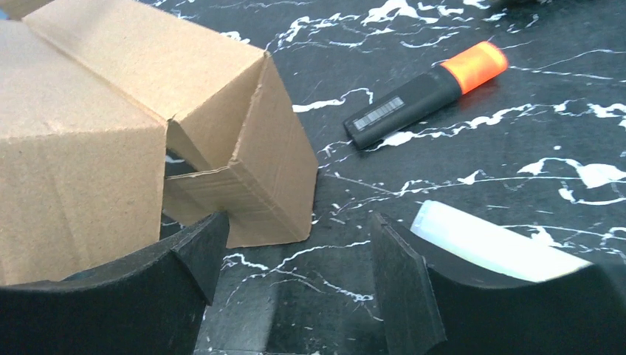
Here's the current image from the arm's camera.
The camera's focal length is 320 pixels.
Input: Quick one: depth of the box at pixel x=83, y=142? Tell me briefly.
Output: In this image, the depth of the box at pixel x=83, y=142 is roughly 3.7 inches.
Input: Does the orange cap measure less than 0.66 inches from side to side? Yes or no?
Output: No
Input: depth from camera for the orange cap
Tell me briefly.
Output: The orange cap is at a depth of 7.7 inches.
